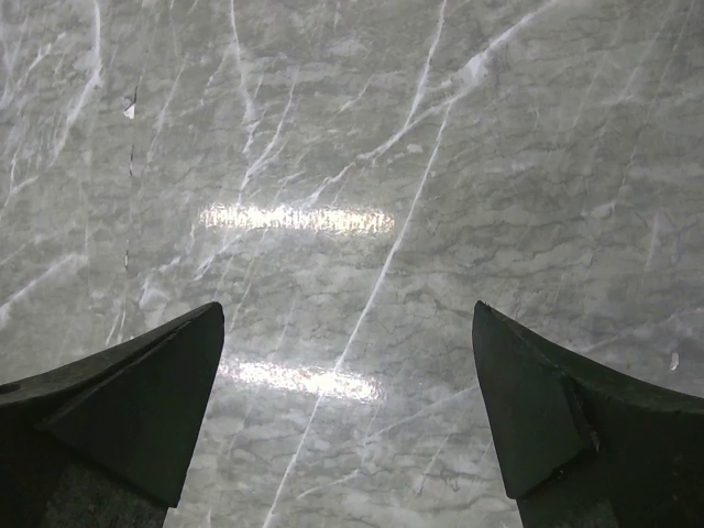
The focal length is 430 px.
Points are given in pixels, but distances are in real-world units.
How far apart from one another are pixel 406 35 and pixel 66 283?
0.291 meters

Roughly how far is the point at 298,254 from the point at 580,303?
0.531 feet

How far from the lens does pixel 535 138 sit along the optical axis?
0.765ft

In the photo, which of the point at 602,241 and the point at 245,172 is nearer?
the point at 602,241

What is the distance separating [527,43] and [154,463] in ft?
0.837

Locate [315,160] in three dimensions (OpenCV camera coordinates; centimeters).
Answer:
(-2.8, -6.2, 26.5)

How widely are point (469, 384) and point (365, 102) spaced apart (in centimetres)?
17.4

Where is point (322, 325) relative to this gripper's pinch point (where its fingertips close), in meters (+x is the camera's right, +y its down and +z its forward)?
(-0.018, 0.020, 0.115)

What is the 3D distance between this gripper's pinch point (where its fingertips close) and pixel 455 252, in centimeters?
11.4

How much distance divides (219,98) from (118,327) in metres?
0.174

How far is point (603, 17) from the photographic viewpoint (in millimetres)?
225

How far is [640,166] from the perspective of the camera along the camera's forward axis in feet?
0.723

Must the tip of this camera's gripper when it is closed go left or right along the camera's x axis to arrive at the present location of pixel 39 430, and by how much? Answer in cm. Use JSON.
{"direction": "left", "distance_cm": 4.4}

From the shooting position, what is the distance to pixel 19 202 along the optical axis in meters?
0.326

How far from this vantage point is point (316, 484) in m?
0.266

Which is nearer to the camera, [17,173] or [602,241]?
[602,241]

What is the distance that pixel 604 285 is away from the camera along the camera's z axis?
8.84 inches

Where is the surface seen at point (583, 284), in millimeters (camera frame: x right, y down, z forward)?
(118, 12, 227)

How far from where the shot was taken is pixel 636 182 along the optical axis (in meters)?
0.221

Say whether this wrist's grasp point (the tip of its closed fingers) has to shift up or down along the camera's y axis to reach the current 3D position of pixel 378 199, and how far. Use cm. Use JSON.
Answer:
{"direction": "up", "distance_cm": 5.5}

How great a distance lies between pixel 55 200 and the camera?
31.8 cm

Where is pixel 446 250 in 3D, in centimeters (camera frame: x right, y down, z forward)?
(4.8, -0.6, 24.5)

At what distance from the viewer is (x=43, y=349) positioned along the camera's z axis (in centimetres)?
32.1

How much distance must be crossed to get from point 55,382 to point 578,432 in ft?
0.316

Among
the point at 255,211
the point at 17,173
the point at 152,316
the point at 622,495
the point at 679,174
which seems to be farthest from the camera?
the point at 17,173

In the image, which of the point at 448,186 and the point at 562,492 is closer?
the point at 562,492

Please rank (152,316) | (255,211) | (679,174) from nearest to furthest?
(679,174) < (255,211) < (152,316)
